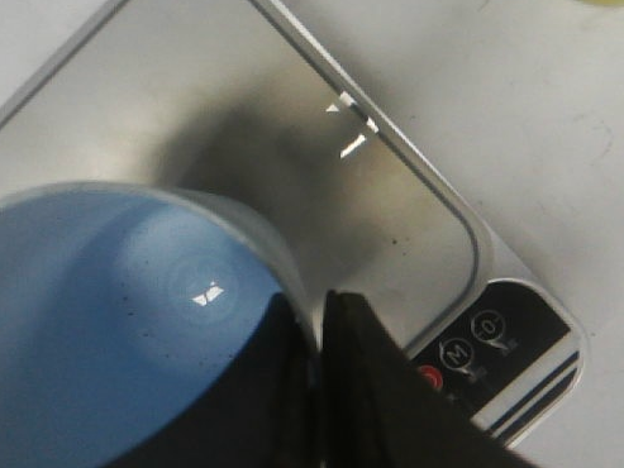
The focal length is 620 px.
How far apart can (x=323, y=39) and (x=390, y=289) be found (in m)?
0.093

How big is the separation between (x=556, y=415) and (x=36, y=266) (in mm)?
192

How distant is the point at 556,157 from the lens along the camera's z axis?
225mm

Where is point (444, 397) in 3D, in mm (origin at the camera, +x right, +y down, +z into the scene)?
(18, 22, 85)

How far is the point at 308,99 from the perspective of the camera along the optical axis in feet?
0.613

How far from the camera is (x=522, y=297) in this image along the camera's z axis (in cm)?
21.4

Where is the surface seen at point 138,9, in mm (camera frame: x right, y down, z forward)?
(-51, -67, 182)

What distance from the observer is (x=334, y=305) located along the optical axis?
4.67 inches

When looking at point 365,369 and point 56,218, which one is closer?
point 365,369

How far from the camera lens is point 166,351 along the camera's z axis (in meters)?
0.188

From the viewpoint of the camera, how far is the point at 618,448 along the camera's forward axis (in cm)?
24.2

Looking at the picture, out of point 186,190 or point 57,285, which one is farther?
point 186,190

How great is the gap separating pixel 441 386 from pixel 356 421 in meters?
0.143

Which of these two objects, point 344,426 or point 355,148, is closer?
point 344,426

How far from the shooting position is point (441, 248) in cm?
19.5

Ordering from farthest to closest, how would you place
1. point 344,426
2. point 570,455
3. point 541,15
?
point 570,455, point 541,15, point 344,426

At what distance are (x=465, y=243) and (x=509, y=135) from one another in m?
0.054

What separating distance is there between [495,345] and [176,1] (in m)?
0.153

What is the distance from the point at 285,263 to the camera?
179 mm

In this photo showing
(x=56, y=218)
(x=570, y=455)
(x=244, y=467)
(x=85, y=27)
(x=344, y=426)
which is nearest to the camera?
(x=244, y=467)

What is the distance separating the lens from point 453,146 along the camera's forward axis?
0.225 m

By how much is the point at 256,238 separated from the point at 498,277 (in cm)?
8.9

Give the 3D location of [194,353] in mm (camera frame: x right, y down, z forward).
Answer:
(-36, 36, 191)
